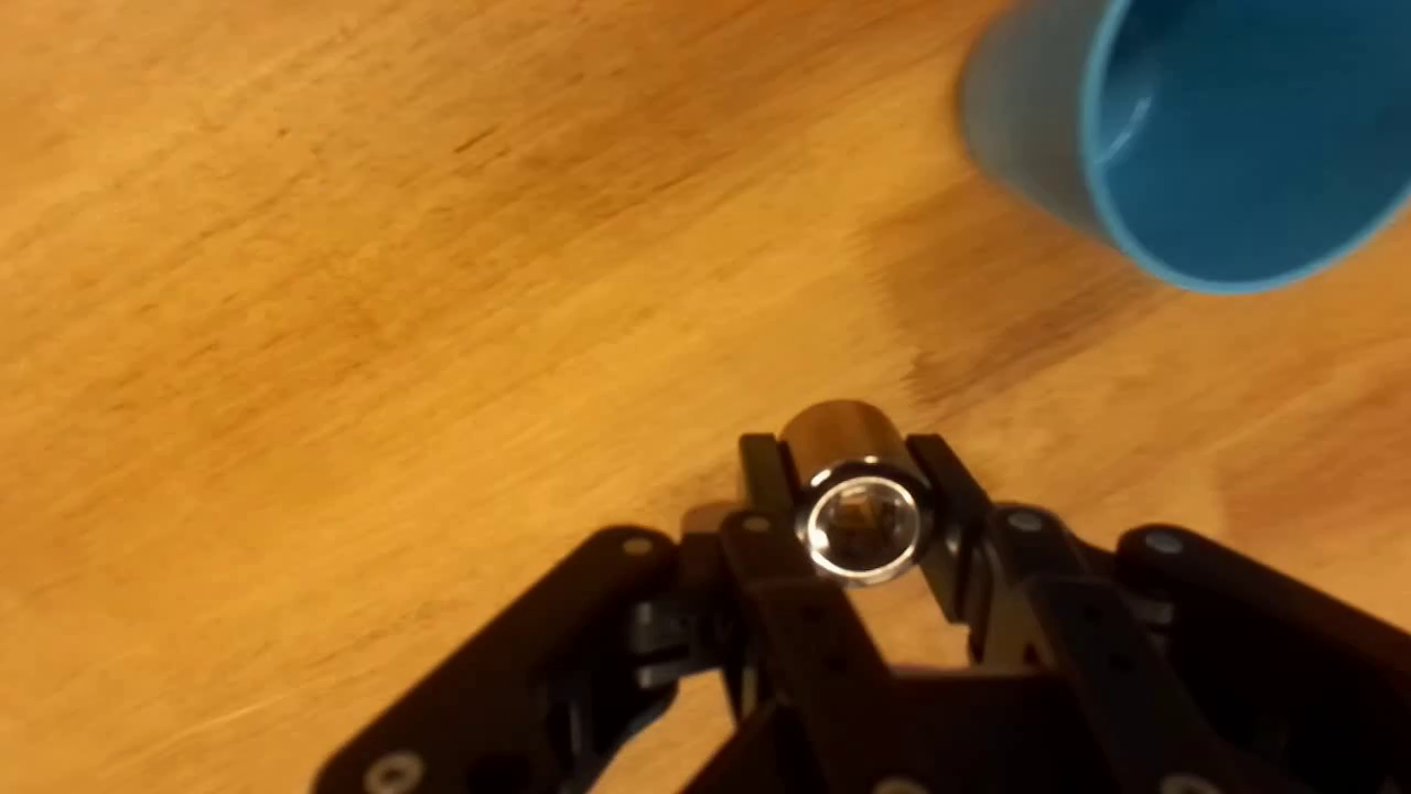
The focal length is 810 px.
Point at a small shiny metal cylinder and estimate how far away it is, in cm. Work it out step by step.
Pixel: (864, 516)
Opposite edges: (842, 400), (873, 582)
Span in the image = √((873 - 842)² + (582 - 400)²) = 185 px
Real span ≈ 3.7 cm
Depth = focal length × real span / span in the image = 810 × 3.7 / 185 = 16.2 cm
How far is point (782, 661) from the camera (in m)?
0.088
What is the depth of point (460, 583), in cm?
25.7
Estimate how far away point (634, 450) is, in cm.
24.7
